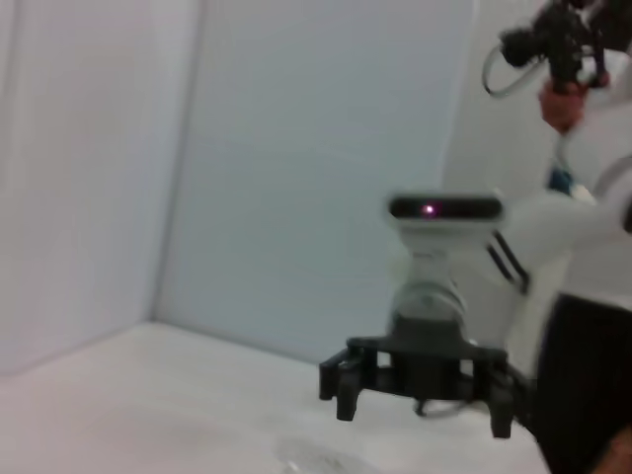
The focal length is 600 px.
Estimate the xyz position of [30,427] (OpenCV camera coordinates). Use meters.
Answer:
(-0.256, 0.172, 0.557)

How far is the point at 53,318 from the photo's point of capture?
702 mm

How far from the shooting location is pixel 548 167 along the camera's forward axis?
6.271 ft

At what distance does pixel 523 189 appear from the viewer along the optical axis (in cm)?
192.6

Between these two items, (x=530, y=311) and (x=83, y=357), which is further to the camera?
(x=530, y=311)

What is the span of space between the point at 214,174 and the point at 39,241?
0.340 m

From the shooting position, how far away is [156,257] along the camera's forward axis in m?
0.939

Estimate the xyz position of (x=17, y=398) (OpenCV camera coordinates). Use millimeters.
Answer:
(-291, 158, 606)

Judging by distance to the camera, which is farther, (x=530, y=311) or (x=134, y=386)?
(x=530, y=311)

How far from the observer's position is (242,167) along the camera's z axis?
926 millimetres

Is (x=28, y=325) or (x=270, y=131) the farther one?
(x=270, y=131)

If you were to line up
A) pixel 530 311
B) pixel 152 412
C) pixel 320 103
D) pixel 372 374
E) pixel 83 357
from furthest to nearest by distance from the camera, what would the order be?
1. pixel 530 311
2. pixel 320 103
3. pixel 83 357
4. pixel 152 412
5. pixel 372 374

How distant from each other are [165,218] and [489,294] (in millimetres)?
1244

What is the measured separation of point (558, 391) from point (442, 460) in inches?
16.90

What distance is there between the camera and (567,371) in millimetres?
1009

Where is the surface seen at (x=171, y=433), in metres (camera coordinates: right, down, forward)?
(-0.138, 0.193, 0.606)

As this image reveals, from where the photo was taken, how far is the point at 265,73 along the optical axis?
905 millimetres

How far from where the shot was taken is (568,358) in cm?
101.0

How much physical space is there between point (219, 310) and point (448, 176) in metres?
1.221

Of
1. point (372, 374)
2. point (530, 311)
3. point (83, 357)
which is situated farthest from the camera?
point (530, 311)

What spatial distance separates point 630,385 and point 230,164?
0.716 m

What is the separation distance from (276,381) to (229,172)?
32.8cm

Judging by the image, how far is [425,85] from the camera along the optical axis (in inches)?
34.08
